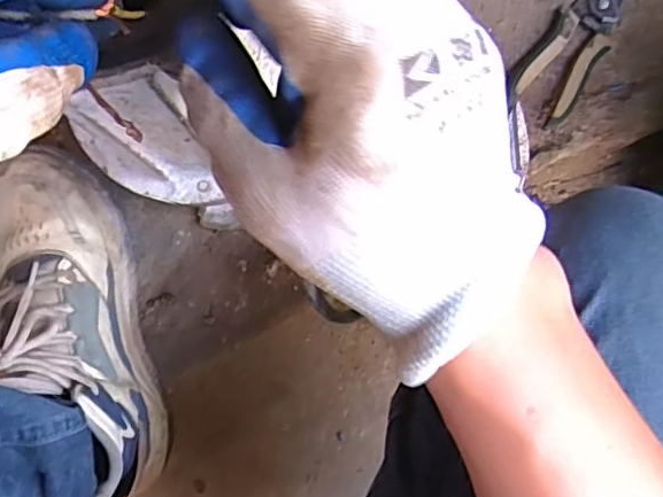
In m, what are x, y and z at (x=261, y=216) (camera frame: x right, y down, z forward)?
(-0.020, -0.009, 0.186)

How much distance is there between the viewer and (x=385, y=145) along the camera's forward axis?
16.4 cm

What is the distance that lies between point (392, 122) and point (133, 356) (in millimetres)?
420

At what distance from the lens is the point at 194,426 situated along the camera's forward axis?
621 mm

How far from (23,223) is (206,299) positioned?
0.510ft

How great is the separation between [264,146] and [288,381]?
1.541ft

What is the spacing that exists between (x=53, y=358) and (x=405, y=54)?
0.364 metres

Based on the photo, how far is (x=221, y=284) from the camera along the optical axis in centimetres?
55.7

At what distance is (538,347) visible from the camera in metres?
0.197

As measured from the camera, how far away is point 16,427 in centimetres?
35.9

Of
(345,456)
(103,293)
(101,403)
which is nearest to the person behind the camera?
(101,403)

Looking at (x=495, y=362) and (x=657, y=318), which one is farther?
(x=657, y=318)

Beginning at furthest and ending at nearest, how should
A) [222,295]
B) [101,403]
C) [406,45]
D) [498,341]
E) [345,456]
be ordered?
[345,456]
[222,295]
[101,403]
[498,341]
[406,45]

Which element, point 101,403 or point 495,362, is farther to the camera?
point 101,403

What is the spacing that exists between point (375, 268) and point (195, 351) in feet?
1.321

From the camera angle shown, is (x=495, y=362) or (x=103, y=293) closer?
(x=495, y=362)

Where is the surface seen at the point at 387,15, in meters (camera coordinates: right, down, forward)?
(0.014, -0.057, 0.163)

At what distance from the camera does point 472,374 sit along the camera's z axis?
7.57 inches

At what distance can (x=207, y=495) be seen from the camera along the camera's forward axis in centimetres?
61.8

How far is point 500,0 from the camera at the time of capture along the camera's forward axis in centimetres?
59.3

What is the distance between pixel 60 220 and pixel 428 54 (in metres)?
0.388

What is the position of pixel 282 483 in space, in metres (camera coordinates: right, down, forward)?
(-0.048, 0.227, 0.621)

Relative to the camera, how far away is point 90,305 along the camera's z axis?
1.537 feet
